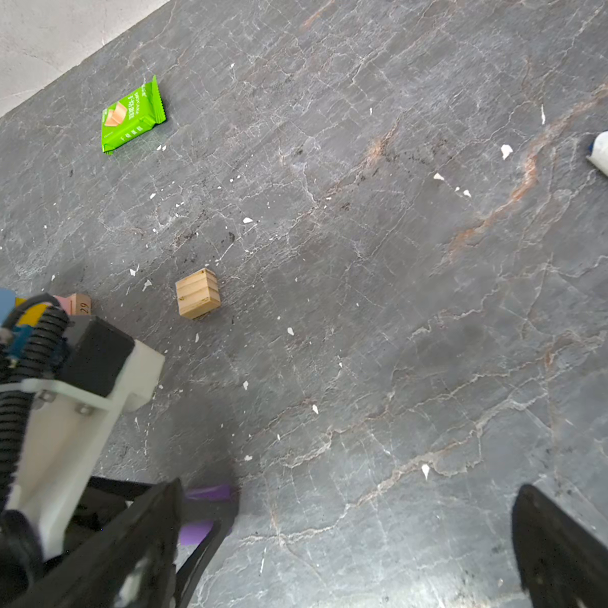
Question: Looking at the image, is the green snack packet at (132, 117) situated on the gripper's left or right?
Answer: Left.

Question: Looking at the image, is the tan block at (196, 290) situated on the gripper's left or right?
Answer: Left.

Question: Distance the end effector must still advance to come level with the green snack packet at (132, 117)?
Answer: About 34.4 cm.

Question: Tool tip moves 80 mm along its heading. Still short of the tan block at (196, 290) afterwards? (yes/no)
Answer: Yes.

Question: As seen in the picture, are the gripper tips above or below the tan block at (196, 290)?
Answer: Below.

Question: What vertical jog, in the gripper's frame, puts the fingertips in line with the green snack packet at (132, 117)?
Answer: Up 9.2 cm.

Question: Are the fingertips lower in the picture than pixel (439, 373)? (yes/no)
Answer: Yes.

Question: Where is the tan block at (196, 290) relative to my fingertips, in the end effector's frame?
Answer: Left 11.8 cm, down 2.6 cm, forward 18.9 cm.

